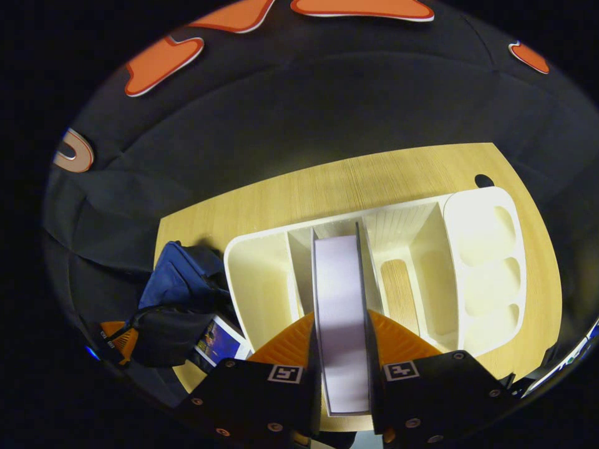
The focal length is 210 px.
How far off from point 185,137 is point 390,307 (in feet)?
1.571

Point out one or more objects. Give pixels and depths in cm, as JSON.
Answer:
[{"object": "bookshelf", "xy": [259, 281], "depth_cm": 29.2}, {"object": "schoolbag", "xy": [177, 275], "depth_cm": 34.2}]

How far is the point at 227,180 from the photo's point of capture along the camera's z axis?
1.477 ft

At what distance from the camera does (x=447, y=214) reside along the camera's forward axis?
15.6cm

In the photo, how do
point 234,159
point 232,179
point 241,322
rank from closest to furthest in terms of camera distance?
point 241,322
point 234,159
point 232,179

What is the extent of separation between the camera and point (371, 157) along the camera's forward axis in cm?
42.4

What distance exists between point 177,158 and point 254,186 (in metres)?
0.218

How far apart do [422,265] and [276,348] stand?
0.816 feet

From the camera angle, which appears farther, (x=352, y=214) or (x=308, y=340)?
(x=352, y=214)

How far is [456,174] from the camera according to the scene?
340mm

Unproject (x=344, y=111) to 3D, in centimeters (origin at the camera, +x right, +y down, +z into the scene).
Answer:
(6.3, -20.6, 26.9)

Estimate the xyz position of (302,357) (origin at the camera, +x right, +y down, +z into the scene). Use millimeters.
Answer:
(-2, 77, 83)

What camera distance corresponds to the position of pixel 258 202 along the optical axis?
0.467 metres

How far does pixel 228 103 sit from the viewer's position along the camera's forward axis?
22.0cm

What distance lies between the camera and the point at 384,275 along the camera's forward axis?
0.308m

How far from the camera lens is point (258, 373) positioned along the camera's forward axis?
0.204 ft

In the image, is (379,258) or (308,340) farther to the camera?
(379,258)

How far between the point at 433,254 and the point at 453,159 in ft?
1.123
